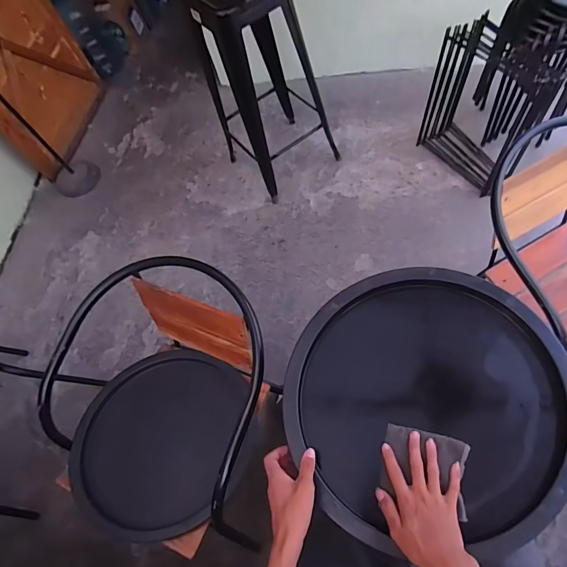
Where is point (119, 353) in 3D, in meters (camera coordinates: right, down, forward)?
(-0.662, 0.297, 1.627)

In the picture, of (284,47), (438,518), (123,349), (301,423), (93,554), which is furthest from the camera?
(284,47)

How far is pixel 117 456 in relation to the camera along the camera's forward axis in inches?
35.76

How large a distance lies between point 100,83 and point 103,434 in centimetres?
226.5

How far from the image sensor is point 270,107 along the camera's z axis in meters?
2.230

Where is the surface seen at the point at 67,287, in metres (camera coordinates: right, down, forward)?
(-0.986, 0.035, 1.901)

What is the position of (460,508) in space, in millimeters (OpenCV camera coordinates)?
(256, 325, 484)

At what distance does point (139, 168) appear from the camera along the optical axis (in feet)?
7.076

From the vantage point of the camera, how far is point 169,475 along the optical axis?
85.1cm

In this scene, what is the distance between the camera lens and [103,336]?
1.656 m

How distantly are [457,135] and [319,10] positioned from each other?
0.930 m

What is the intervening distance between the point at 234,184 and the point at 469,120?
1.176m

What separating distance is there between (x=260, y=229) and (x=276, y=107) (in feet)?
2.740

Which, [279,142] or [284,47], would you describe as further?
[279,142]

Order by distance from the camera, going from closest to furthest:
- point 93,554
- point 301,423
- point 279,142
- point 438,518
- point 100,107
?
point 438,518, point 301,423, point 93,554, point 279,142, point 100,107

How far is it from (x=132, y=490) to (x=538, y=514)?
80.9 cm

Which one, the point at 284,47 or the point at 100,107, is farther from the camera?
the point at 100,107

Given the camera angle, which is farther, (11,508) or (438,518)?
(11,508)

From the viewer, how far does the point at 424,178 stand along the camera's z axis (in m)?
1.781

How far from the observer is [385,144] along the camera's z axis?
1.920 meters

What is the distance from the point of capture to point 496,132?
1.673 m

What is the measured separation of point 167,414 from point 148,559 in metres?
0.680

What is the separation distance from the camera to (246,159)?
80.72 inches
